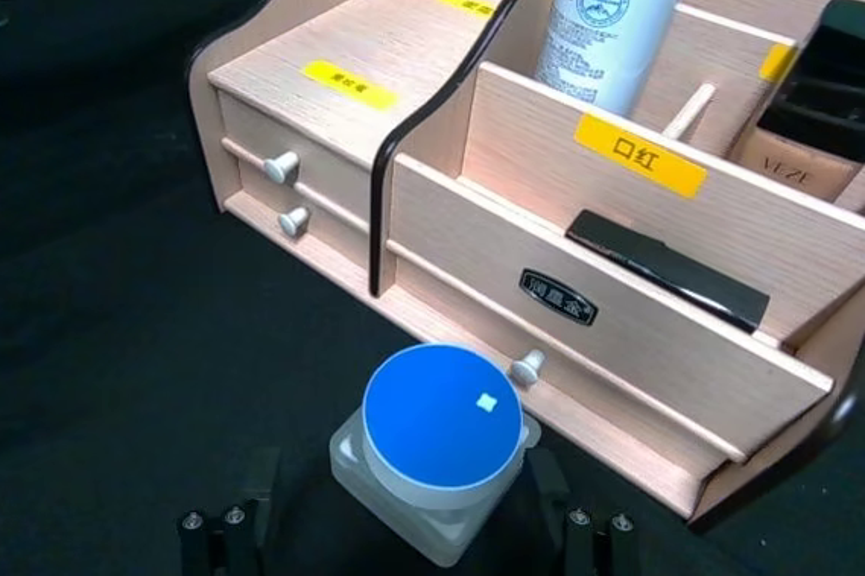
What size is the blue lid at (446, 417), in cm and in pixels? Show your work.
Actual span ≈ 5.2 cm
Edges: (364, 417), (522, 417)
Apparent span = 522 - 364 = 158 px
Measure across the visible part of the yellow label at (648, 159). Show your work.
Actual span ≈ 4.9 cm
Edges: (578, 125), (699, 185)
Apparent span = √((699 - 578)² + (185 - 125)²) = 135 px
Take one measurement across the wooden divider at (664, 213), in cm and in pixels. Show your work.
Actual span ≈ 15.2 cm
Edges: (471, 132), (849, 291)
Apparent span = √((849 - 471)² + (291 - 132)²) = 410 px
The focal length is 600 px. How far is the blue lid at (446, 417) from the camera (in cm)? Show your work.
Depth = focal length · actual span / apparent span = 600 · 5.2 / 158 = 19.7 cm
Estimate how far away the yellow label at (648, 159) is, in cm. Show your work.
Depth = focal length · actual span / apparent span = 600 · 4.9 / 135 = 21.8 cm
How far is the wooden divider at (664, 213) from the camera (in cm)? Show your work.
Depth = focal length · actual span / apparent span = 600 · 15.2 / 410 = 22.2 cm
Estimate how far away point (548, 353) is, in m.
0.244
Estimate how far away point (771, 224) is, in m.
0.205
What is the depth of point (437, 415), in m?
0.198
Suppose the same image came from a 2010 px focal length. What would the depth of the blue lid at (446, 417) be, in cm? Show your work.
Depth = focal length · actual span / apparent span = 2010 · 5.2 / 158 = 66.2 cm
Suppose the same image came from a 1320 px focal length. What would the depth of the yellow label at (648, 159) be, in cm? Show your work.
Depth = focal length · actual span / apparent span = 1320 · 4.9 / 135 = 47.9 cm
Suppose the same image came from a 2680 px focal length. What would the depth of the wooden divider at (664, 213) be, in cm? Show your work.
Depth = focal length · actual span / apparent span = 2680 · 15.2 / 410 = 99.4 cm
